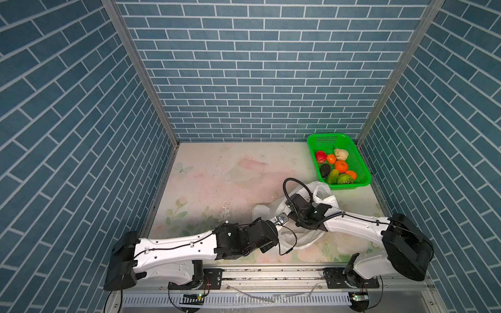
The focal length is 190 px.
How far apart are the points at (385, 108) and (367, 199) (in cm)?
50.1
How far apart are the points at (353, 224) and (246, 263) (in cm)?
48.4
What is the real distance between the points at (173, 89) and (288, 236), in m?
0.914
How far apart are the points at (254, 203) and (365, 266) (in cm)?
52.5
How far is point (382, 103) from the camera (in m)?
1.040
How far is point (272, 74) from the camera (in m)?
0.936
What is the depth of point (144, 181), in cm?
94.5
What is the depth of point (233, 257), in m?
0.513
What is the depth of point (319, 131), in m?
1.219
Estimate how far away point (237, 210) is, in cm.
94.3
